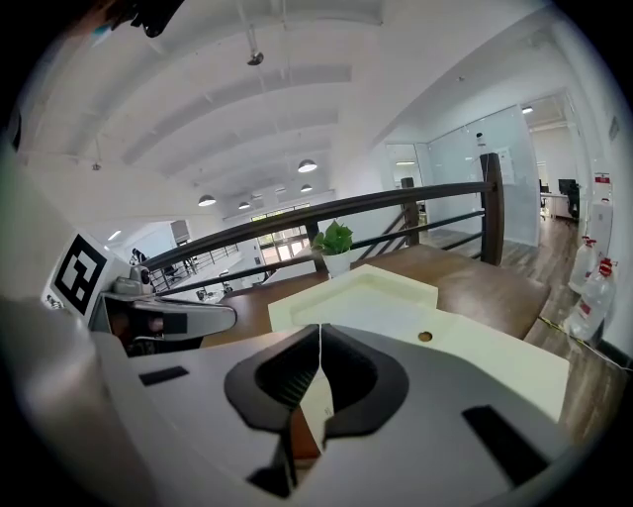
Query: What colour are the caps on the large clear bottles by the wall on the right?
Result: The caps on the bottles are red.
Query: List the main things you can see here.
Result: In view are a gripper with black fingers, a pale tray-like object, a potted plant, a dark railing, a black and white square marker, large clear bottles and ceiling lights.
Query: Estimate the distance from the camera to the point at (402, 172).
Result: Approximately 338 centimeters
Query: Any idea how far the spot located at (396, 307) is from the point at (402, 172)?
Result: Approximately 428 centimeters
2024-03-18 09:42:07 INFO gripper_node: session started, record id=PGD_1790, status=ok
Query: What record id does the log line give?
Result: PGD_1790
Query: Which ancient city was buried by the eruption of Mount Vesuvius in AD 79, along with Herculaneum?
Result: Pompeii
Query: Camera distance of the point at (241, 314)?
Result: Approximately 46 centimeters
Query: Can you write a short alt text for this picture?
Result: A wide-angle view from a gripper facing a brown surface beside a dark railing in a bright, white-walled building.
